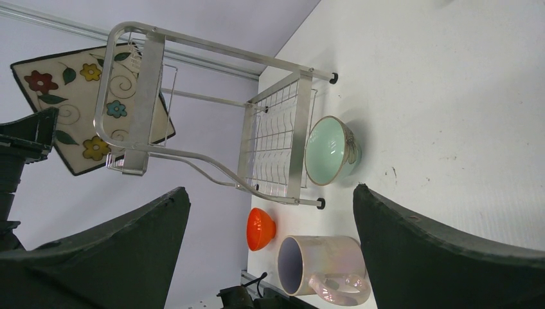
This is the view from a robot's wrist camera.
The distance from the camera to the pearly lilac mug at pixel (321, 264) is 39.1 cm.
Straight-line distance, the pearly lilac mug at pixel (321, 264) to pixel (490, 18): 36.4 cm.
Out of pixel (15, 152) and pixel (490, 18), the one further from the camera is pixel (15, 152).
